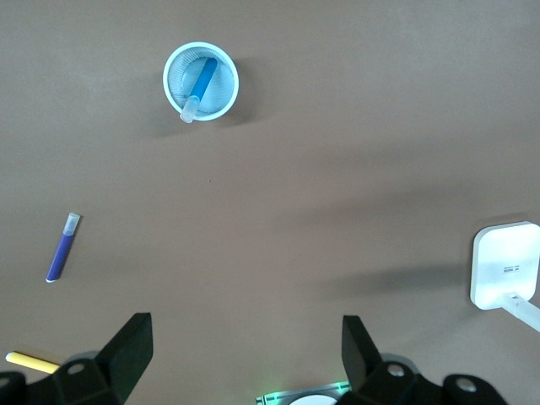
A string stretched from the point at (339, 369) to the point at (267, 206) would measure 0.380 m.
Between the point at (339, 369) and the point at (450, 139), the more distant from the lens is the point at (339, 369).
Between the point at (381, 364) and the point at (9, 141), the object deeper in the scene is the point at (9, 141).
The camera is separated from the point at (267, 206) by 0.548 m.
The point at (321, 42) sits 0.479 m from the camera.
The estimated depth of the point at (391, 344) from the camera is 0.652 m.
